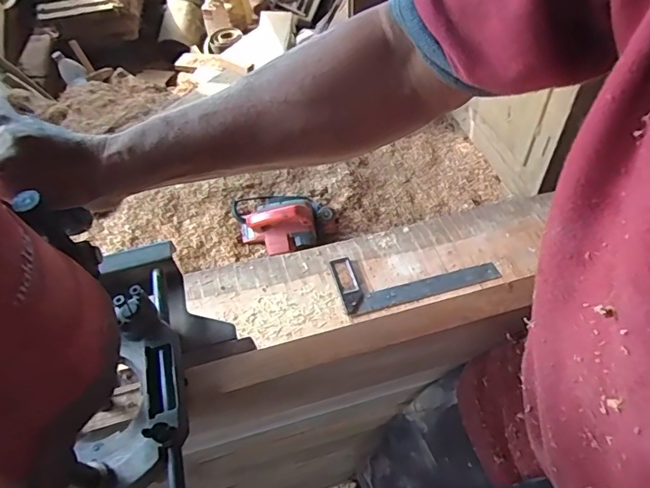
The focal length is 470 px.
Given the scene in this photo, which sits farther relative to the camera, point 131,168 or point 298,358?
point 298,358

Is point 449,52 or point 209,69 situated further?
point 209,69

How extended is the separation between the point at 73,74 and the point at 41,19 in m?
0.464

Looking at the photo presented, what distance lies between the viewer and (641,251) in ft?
0.649

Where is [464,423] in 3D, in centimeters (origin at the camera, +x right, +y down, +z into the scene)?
(14.6, 18.7, 49.4)

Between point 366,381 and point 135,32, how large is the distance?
2.382m

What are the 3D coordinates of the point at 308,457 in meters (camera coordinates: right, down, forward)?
(-0.026, 0.352, 0.783)

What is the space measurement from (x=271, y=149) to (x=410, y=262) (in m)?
0.636

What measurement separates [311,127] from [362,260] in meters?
0.620

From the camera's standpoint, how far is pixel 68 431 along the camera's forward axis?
281 mm

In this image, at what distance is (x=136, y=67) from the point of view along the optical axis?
234.9cm

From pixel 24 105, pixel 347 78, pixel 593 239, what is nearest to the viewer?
pixel 593 239

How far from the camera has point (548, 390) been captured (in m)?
0.293

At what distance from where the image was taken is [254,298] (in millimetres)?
896

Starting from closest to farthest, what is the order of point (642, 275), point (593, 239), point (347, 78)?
1. point (642, 275)
2. point (593, 239)
3. point (347, 78)

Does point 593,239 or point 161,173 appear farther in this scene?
point 161,173

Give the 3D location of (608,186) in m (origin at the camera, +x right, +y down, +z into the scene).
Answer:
(0.138, -0.028, 0.230)

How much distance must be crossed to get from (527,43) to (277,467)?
2.477ft

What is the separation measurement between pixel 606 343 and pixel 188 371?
0.316m

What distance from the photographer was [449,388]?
21.47 inches

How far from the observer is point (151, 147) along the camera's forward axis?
1.094ft

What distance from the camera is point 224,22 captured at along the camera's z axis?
7.126 ft

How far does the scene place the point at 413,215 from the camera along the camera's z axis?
1524 millimetres
